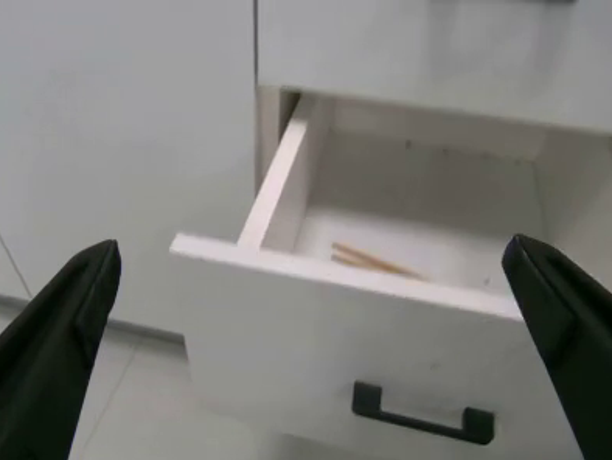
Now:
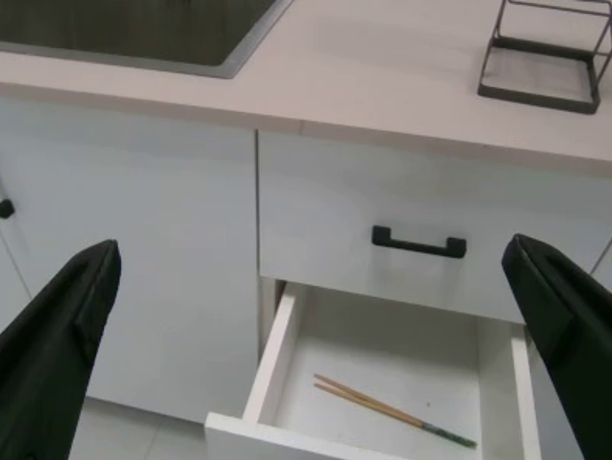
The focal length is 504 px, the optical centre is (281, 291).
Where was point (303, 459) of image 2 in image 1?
[328, 284]
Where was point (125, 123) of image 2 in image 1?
out of view
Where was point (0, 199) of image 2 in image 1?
out of view
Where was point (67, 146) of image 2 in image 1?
out of view
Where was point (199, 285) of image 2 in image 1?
[176, 104]
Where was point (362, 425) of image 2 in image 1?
hidden
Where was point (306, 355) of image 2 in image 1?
[322, 222]
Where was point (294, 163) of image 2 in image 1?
out of view
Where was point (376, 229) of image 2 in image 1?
out of view
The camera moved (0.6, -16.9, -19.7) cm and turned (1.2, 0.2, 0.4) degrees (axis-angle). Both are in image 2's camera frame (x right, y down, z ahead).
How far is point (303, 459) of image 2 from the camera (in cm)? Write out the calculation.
In image 1: (328, 284)
Lens distortion: small
Corrected for the turn = (328, 284) rotated by (-1.2, -0.2, -0.4) degrees = (326, 294)
Disparity in y = 294 - 459 = -165 px
Pixels from centre = 294 - 291 = 3 px
Depth = (focal length × move down - pixels from centre × move ahead) / disparity = (504 × (-16.9) - 3 × (-19.7)) / (-165) = (-8517.6 - (-59.1)) / (-165) = -8458.5 / (-165) = 51.3 cm
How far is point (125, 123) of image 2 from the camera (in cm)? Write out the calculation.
In image 1: out of view, so can't triangulate
Estimated depth ≈ 55.3 cm
